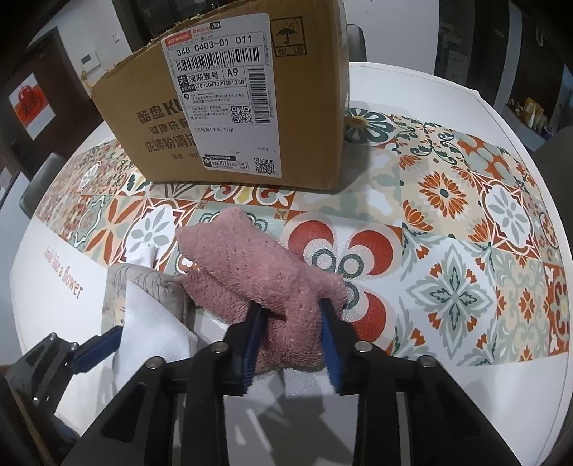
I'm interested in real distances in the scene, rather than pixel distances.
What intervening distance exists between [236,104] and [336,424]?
20.7cm

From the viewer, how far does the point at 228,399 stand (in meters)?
0.114

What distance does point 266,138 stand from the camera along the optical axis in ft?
0.457

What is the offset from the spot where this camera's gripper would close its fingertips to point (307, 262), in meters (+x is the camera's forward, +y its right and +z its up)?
(0.023, 0.011, 0.026)

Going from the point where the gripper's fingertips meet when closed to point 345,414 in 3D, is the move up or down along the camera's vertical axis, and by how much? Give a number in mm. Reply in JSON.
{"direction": "down", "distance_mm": 63}

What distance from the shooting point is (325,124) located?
11.9 centimetres

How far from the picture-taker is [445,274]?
0.429 feet

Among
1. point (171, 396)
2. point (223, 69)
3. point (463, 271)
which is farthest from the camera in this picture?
point (463, 271)

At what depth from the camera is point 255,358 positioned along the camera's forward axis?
8.7 cm

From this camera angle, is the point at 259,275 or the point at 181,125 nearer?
the point at 259,275

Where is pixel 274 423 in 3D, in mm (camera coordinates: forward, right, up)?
(103, -10, -108)

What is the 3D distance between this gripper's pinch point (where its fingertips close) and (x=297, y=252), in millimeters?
43

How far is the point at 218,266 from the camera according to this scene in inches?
4.53

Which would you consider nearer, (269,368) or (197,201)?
(269,368)

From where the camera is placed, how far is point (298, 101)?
10.9 cm

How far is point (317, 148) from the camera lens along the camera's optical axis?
0.138m

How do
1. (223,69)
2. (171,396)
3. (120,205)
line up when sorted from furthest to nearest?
(120,205) → (223,69) → (171,396)

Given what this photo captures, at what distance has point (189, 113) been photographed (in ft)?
0.420

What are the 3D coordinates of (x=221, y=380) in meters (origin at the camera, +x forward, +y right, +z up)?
(0.065, -0.024, -0.047)

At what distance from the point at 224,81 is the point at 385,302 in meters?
0.173

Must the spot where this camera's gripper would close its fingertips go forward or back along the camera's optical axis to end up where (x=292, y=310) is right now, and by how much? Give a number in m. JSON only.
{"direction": "back", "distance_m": 0.025}

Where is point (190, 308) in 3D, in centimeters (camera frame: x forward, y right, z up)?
(14.7, -7.4, -4.5)

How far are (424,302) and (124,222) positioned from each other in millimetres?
308

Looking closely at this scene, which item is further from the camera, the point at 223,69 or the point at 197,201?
the point at 197,201

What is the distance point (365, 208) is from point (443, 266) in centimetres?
7.7

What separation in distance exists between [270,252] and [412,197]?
0.436 ft

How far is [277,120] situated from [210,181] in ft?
0.341
